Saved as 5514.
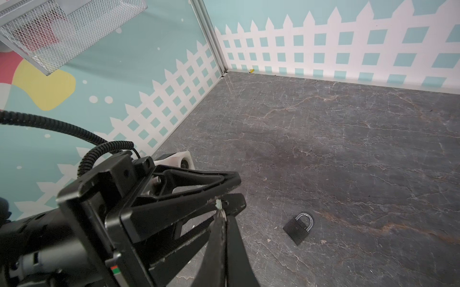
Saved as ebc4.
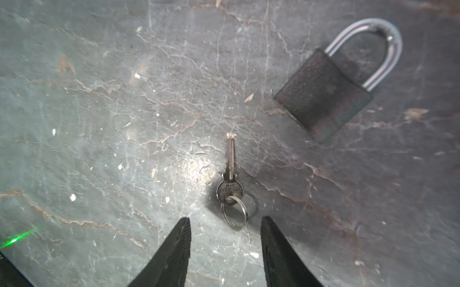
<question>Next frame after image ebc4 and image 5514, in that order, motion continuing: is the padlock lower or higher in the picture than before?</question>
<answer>Lower.</answer>
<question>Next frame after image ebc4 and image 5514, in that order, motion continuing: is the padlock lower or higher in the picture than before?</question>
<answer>Lower.</answer>
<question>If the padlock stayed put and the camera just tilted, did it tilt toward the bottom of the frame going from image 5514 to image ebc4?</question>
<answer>Yes.</answer>
